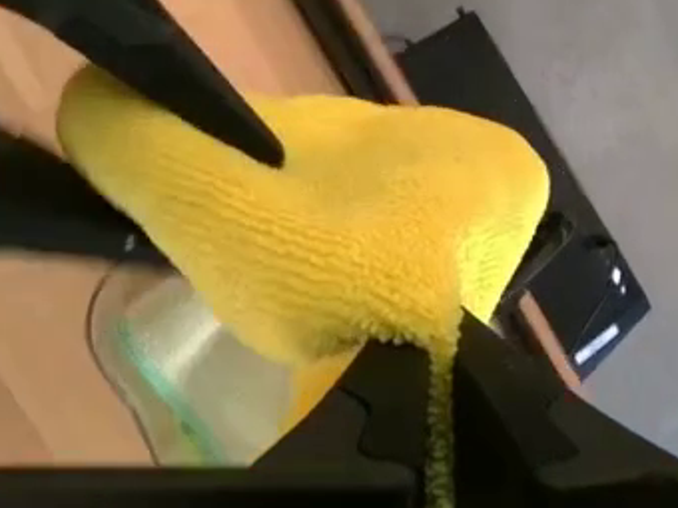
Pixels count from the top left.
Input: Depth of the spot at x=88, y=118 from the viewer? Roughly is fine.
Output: About 6 in.
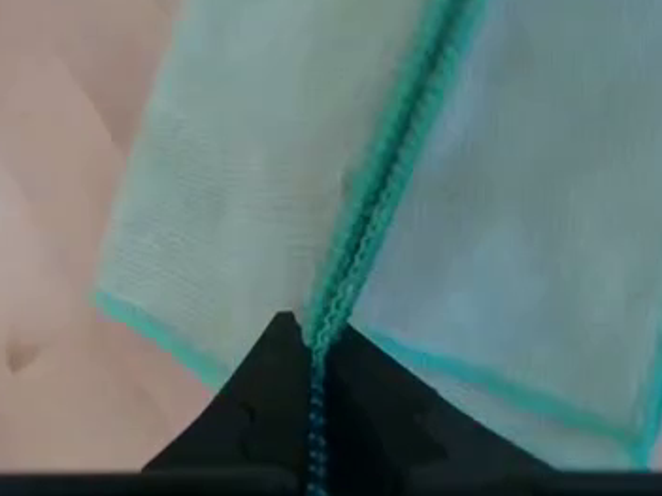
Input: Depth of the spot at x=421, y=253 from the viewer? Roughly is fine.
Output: About 8 in.
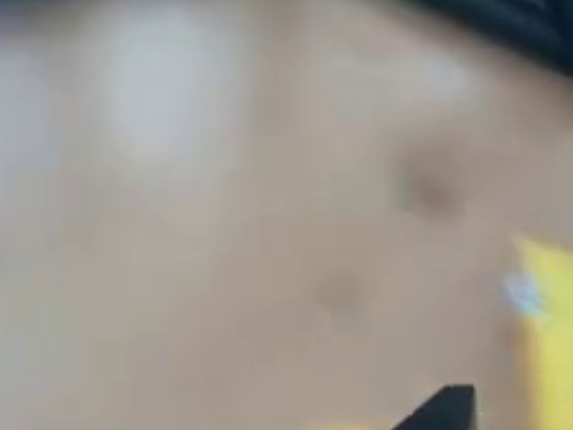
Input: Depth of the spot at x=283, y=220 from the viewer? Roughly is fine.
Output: About 14 in.
